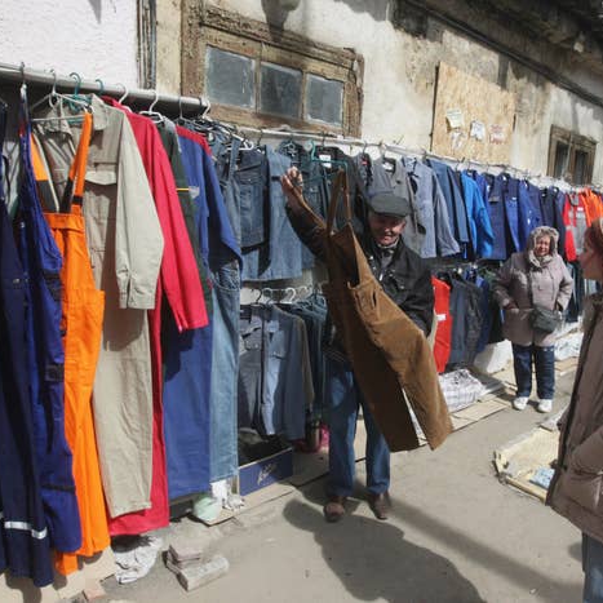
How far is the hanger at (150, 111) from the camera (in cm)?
284.8
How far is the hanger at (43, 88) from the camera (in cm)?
243.0
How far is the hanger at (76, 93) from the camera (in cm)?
244.9
